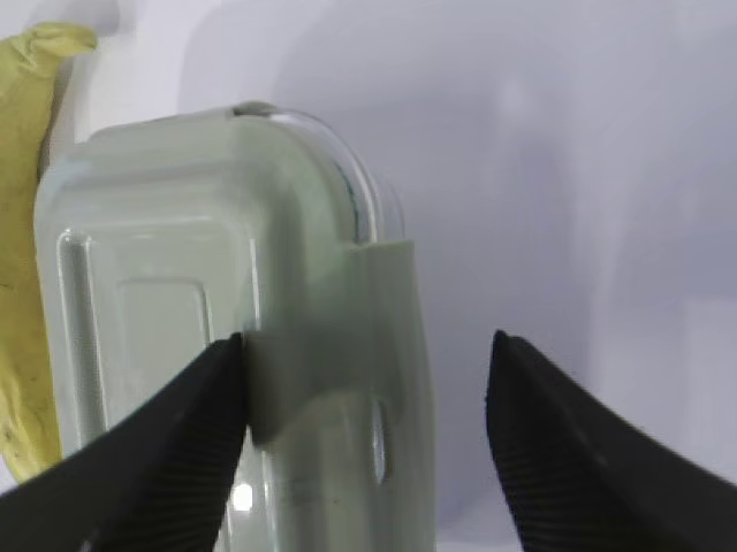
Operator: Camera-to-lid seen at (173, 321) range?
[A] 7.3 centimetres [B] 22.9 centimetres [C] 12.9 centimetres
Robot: [C]
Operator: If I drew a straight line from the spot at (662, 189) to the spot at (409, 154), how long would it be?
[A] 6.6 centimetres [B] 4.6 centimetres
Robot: [A]
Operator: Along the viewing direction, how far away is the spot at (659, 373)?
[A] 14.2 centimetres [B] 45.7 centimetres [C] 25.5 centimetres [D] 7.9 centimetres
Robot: [A]
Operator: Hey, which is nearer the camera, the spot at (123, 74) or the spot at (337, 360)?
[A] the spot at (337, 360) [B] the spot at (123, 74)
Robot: [A]
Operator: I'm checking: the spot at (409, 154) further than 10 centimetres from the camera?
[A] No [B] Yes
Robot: [B]
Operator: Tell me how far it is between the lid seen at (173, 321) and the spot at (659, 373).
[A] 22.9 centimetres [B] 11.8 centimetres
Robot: [B]
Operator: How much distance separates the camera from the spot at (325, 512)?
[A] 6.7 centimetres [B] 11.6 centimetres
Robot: [B]
